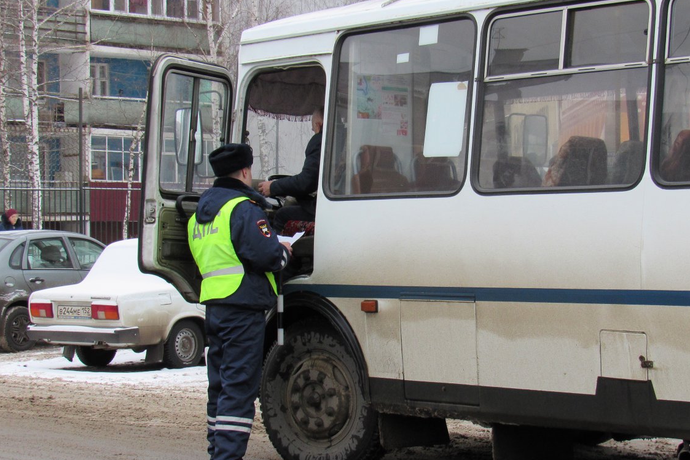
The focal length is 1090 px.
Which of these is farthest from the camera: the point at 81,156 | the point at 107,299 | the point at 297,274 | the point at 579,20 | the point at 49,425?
the point at 81,156

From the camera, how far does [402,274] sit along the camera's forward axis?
630 cm

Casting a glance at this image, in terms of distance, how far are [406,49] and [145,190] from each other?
1.88 metres

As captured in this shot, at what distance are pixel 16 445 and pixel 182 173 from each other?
8.22ft

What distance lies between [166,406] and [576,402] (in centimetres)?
557

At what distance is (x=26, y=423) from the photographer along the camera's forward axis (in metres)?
9.20

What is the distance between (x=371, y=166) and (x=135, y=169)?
36860 millimetres

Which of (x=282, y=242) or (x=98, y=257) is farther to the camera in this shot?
(x=98, y=257)

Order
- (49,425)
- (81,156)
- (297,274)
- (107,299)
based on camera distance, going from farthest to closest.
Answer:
(81,156), (107,299), (49,425), (297,274)

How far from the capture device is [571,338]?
556cm

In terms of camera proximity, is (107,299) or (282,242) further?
(107,299)

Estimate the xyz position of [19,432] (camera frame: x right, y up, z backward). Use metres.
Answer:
(-2.56, -1.60, -8.71)

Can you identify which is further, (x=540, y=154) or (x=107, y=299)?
(x=107, y=299)

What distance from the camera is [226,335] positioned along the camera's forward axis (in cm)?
666

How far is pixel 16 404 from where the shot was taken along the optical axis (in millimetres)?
10448

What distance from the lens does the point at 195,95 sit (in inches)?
285

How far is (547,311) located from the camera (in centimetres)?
564

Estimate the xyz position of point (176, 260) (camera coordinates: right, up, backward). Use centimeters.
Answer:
(-109, -20, -709)

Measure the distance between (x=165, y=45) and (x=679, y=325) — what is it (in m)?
39.4

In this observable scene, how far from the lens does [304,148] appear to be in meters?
7.48

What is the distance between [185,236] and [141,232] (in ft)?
1.11

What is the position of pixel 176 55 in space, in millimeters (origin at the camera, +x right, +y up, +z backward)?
(-1079, 1120, -7090)

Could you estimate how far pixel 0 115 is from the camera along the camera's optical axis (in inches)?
1484
